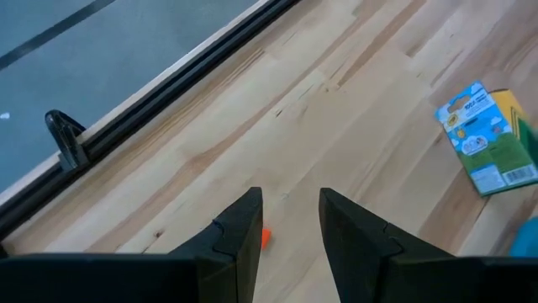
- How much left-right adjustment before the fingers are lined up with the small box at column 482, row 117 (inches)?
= 8.9 right
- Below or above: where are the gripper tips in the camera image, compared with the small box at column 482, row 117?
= below
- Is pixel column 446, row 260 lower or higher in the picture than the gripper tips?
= lower
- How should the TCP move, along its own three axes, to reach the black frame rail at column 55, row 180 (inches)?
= 9.9 left, then 2.9 down, then 6.8 forward
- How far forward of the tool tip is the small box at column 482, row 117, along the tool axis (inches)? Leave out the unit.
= 7.9
